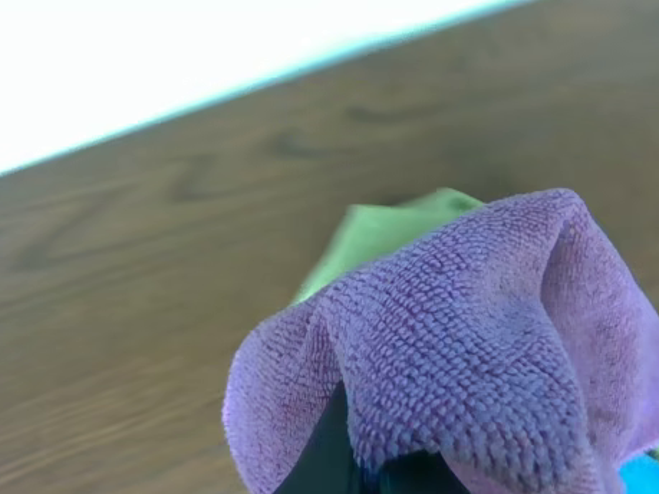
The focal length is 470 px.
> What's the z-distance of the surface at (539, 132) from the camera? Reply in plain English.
About 38.4 cm from the camera.
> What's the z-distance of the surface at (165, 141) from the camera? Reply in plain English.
About 44.2 cm from the camera.
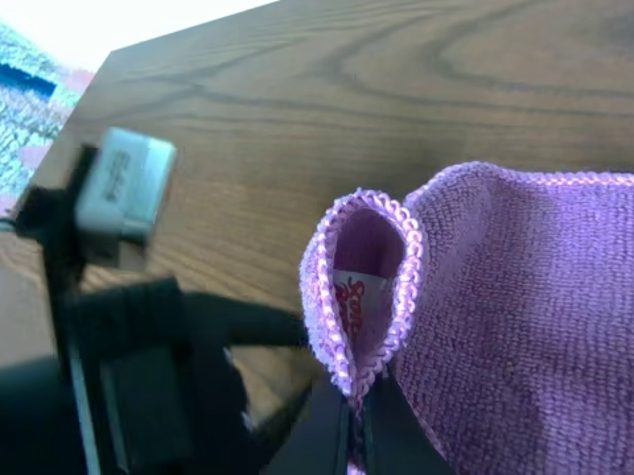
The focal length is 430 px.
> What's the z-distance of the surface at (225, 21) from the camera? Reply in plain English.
About 48.8 cm from the camera.
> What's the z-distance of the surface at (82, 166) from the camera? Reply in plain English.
About 15.3 cm from the camera.
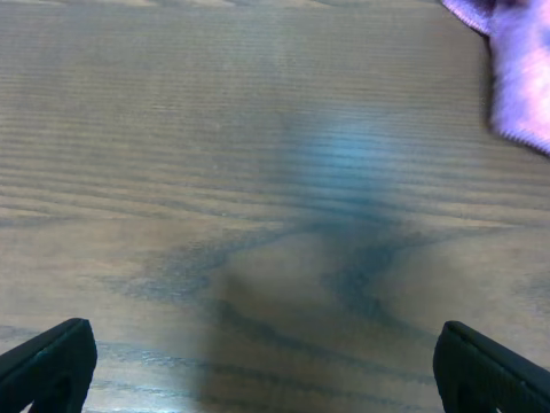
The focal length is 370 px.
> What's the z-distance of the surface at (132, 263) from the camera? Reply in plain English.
About 20.1 cm from the camera.
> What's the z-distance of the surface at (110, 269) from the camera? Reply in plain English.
About 20.0 cm from the camera.
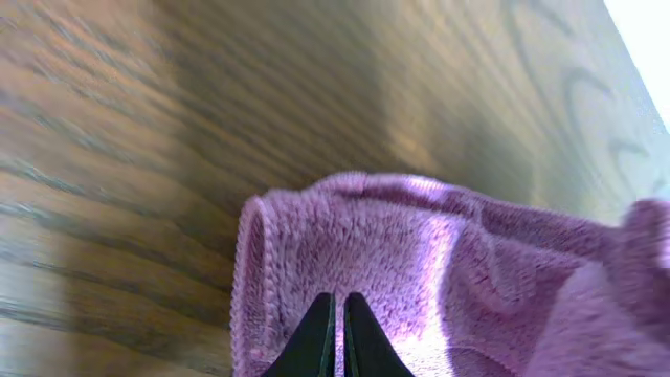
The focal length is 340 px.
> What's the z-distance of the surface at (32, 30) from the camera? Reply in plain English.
About 7.9 cm from the camera.
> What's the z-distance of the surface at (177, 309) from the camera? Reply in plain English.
About 9.8 cm from the camera.
